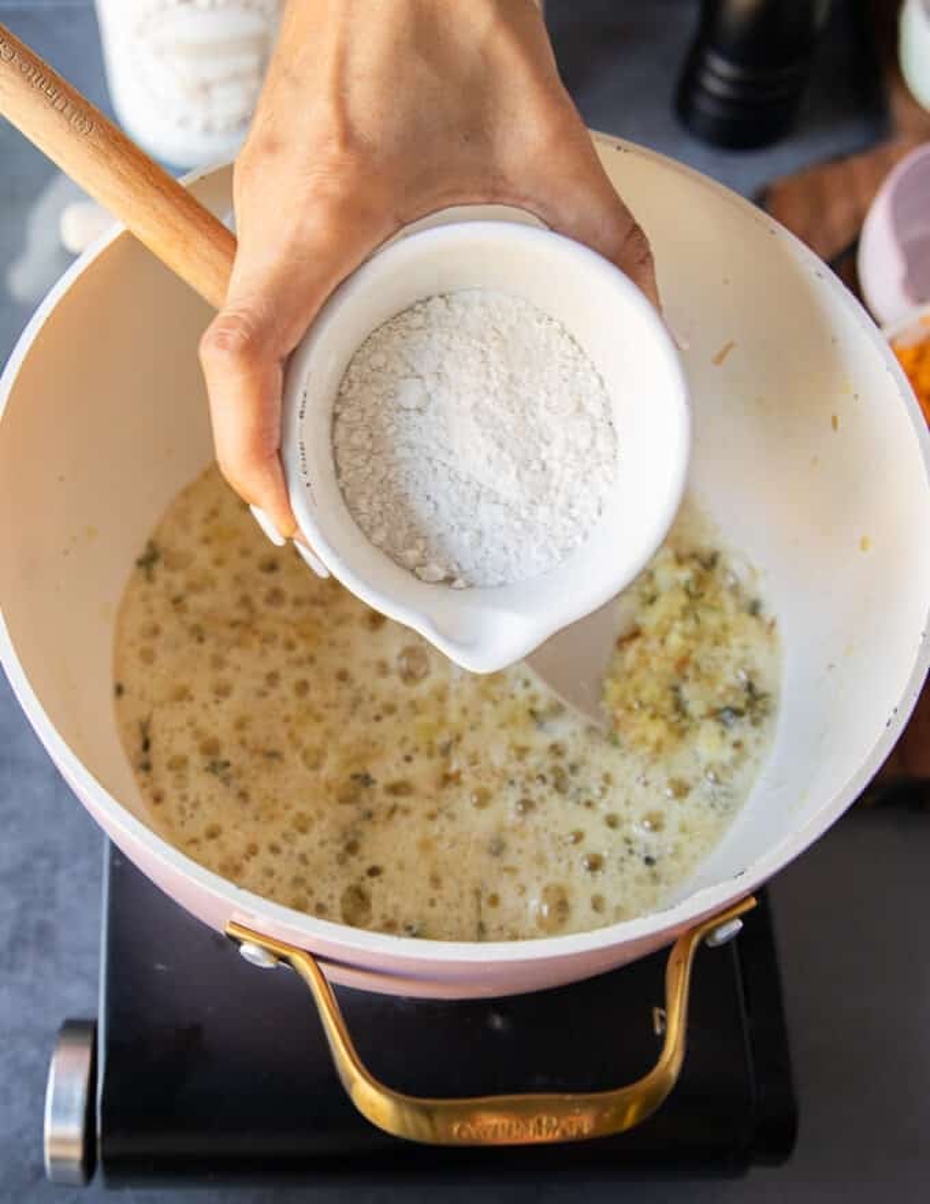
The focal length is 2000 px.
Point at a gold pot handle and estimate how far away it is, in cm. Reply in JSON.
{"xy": [509, 1110], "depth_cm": 56.9}
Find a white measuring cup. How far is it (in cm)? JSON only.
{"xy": [610, 353], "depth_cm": 59.2}
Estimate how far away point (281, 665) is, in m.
0.702
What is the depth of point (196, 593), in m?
0.714
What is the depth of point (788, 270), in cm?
67.3
